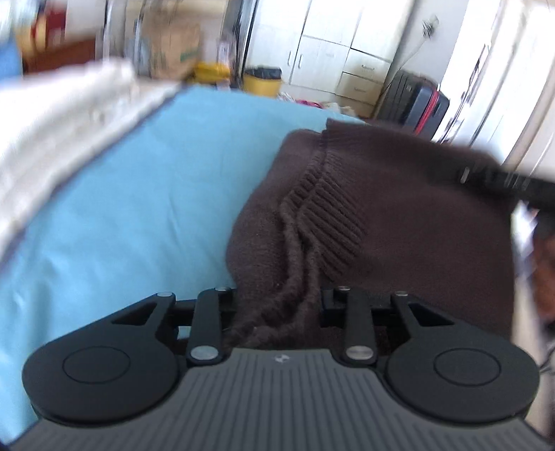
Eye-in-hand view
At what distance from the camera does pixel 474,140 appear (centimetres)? 213 cm.
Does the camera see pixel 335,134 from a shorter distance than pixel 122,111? Yes.
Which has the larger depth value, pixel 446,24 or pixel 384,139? Pixel 446,24.
